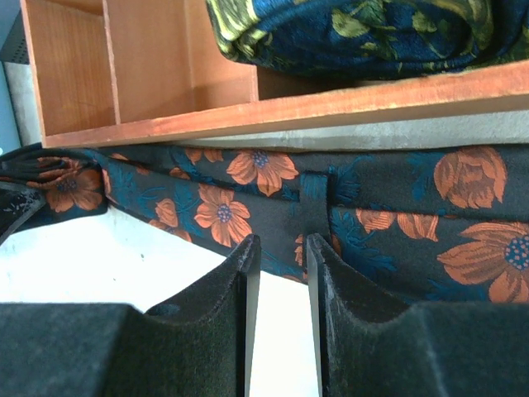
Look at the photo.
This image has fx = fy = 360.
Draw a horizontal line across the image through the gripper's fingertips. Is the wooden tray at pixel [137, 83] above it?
yes
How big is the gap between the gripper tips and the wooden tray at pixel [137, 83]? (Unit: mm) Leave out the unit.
104
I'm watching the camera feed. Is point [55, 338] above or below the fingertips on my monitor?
below
